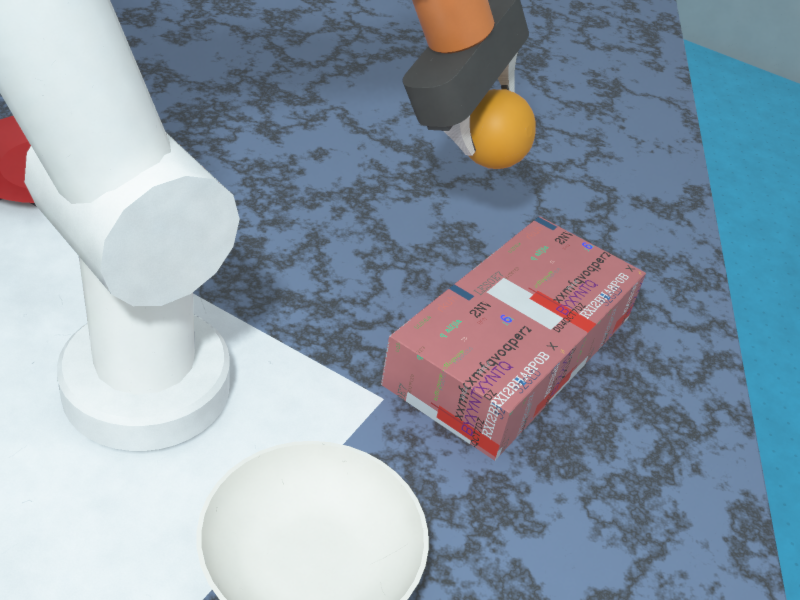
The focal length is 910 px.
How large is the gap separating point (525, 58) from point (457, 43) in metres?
0.513

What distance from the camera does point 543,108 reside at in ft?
3.586

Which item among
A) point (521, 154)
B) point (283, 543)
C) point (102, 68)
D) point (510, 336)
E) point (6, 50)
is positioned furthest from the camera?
point (521, 154)

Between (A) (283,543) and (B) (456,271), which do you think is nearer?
(A) (283,543)

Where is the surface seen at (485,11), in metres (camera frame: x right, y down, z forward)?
(0.065, -0.220, 0.698)

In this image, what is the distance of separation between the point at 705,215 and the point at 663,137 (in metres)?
0.153

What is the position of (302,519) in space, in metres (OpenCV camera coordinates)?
(-0.066, 0.148, 0.617)

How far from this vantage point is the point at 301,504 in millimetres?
624

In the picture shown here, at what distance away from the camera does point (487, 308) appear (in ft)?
2.378

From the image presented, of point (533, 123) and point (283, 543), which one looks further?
point (533, 123)

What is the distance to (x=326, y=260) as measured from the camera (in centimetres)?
83.0

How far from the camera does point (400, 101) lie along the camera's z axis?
1.062 metres

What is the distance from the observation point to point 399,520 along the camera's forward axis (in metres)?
0.608

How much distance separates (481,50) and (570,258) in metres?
0.195

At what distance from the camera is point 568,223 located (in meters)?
0.922

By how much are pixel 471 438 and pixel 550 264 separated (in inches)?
7.05

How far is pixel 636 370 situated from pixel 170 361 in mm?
386

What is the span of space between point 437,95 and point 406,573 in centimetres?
34.7

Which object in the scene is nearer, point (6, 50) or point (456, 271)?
point (6, 50)

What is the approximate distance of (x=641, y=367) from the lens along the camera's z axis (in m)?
0.778

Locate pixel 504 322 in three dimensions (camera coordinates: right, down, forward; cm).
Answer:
(8.2, 1.8, 71.5)

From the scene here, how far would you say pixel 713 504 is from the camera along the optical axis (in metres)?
0.677

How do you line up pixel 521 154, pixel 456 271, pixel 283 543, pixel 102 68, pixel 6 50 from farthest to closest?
pixel 456 271, pixel 521 154, pixel 283 543, pixel 102 68, pixel 6 50
